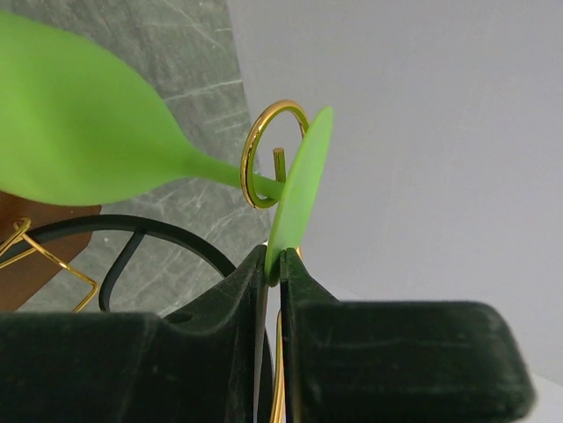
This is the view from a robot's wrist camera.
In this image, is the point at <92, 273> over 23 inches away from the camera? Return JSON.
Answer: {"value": false}
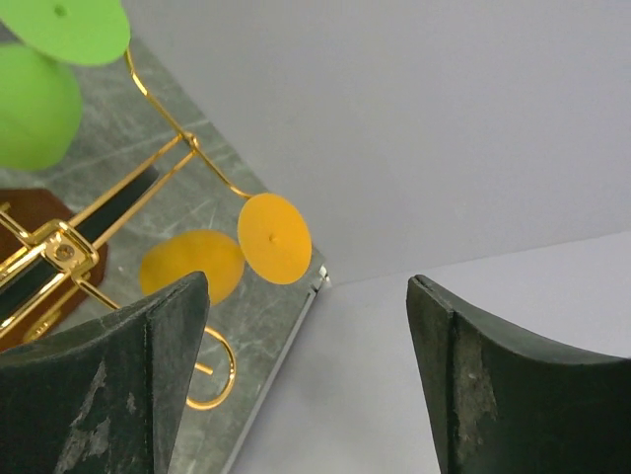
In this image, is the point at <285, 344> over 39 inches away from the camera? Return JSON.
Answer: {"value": false}
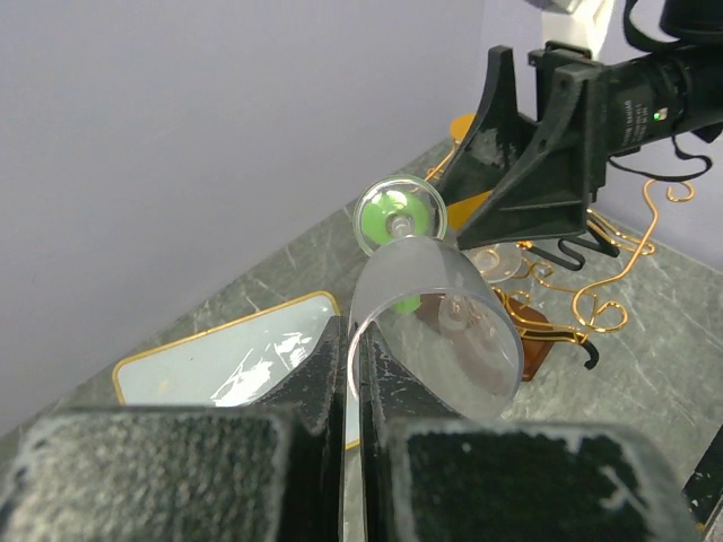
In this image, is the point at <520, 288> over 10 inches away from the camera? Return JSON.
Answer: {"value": true}
